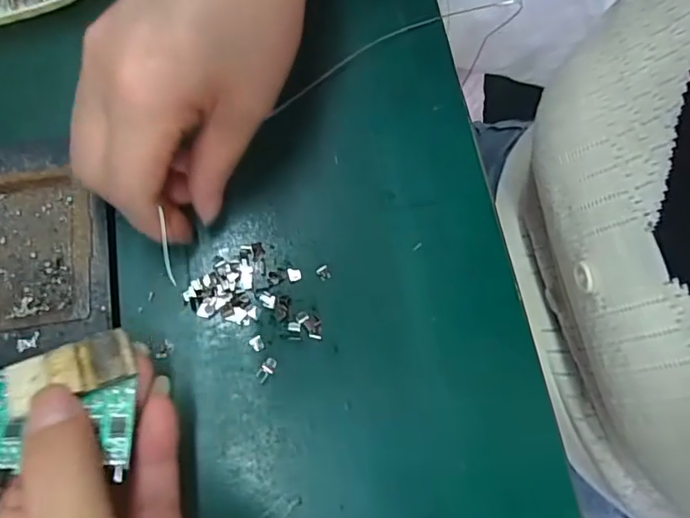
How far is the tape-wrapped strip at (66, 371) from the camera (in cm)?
17.1
